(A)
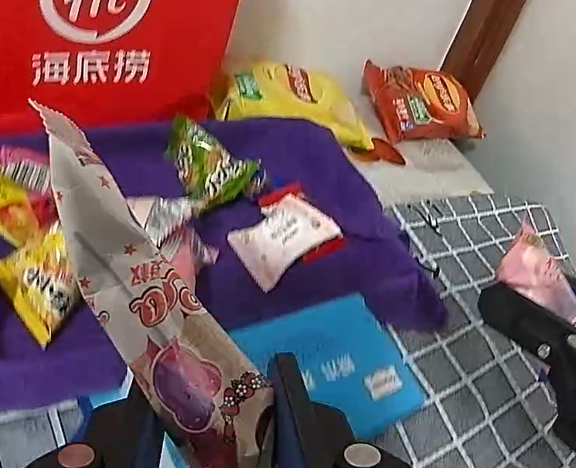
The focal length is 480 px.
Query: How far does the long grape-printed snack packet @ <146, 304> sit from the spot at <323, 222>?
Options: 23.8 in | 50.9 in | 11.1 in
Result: 11.1 in
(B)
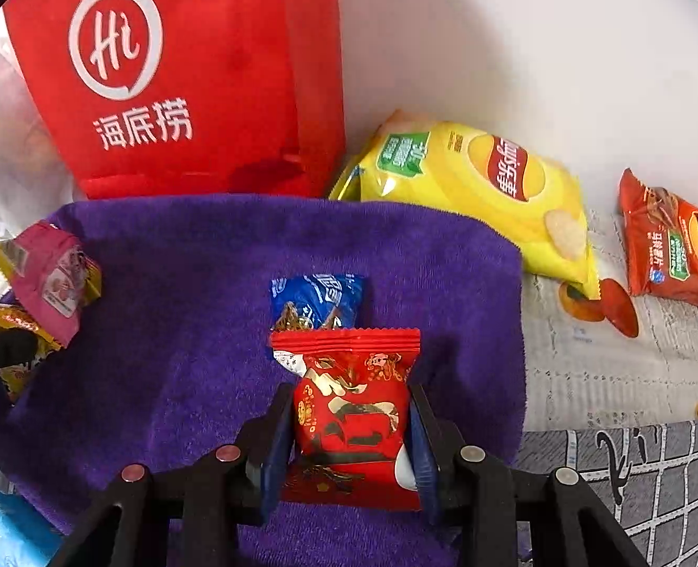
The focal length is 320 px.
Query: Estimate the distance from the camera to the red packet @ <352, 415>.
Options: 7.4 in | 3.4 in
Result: 3.4 in
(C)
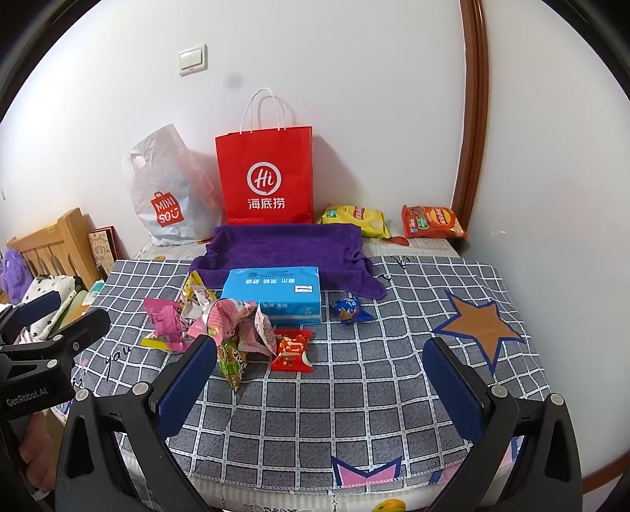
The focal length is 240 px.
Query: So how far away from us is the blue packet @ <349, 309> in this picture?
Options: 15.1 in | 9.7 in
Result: 15.1 in
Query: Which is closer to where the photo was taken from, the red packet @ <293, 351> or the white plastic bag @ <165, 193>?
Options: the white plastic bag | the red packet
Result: the red packet
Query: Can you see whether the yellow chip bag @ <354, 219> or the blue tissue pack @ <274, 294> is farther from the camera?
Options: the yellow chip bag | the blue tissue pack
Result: the yellow chip bag
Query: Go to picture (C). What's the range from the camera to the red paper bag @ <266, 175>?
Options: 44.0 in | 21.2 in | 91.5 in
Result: 21.2 in
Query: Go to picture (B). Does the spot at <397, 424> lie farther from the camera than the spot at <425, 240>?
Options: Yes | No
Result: No
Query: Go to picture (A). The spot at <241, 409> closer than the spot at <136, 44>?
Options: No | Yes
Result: Yes
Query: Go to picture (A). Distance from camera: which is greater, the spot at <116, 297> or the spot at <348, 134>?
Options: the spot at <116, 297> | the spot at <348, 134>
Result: the spot at <348, 134>
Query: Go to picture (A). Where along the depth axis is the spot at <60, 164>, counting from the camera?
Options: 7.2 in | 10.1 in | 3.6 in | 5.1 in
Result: 3.6 in
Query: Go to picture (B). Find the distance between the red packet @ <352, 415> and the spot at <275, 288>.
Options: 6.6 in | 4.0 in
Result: 4.0 in
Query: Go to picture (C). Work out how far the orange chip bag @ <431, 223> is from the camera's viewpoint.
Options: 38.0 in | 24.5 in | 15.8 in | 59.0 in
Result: 24.5 in
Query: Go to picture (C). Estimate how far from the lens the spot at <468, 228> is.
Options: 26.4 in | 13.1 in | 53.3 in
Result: 26.4 in
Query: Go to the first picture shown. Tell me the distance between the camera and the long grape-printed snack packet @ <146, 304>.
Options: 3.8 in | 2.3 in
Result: 3.8 in
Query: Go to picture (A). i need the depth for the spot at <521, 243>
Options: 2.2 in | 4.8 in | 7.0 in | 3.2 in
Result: 7.0 in
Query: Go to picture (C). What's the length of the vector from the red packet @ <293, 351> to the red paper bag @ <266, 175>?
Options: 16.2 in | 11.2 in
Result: 16.2 in
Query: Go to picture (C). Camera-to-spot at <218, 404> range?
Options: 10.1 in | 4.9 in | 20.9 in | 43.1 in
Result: 10.1 in
